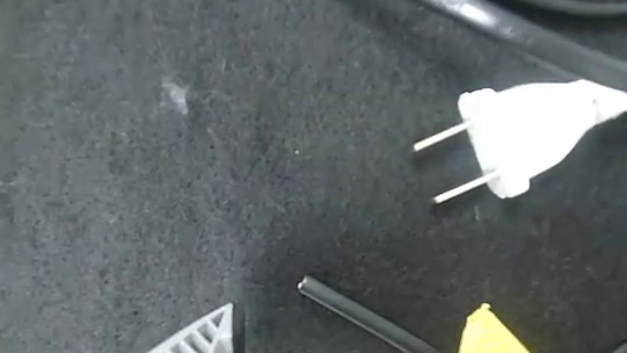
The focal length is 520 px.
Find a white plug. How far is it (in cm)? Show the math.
Location: (524, 129)
Opposite edges: (527, 85), (536, 174)
Size in the image = sqrt((536 - 527)^2 + (174 - 85)^2) = 89 px
Real size: about 1.9 cm
Distance = focal length * real size / size in the image = 520 * 1.9 / 89 = 11.1 cm
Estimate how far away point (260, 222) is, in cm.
12.8
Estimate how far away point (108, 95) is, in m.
0.12
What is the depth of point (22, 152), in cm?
12.7
